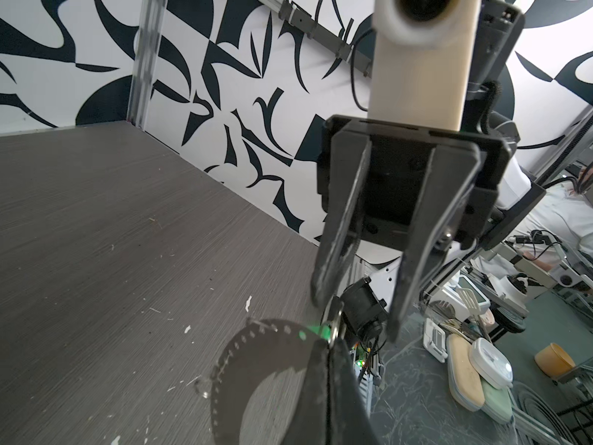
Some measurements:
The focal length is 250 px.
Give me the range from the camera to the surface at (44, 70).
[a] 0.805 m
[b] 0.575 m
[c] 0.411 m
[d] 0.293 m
b
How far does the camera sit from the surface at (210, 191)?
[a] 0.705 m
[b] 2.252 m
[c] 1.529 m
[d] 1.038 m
a
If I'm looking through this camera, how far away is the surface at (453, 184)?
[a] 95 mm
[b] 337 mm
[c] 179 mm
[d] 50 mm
a
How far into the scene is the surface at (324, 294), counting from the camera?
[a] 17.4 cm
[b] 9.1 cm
b
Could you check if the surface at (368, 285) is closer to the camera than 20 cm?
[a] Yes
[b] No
b
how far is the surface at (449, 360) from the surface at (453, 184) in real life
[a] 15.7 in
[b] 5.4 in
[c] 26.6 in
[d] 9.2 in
c
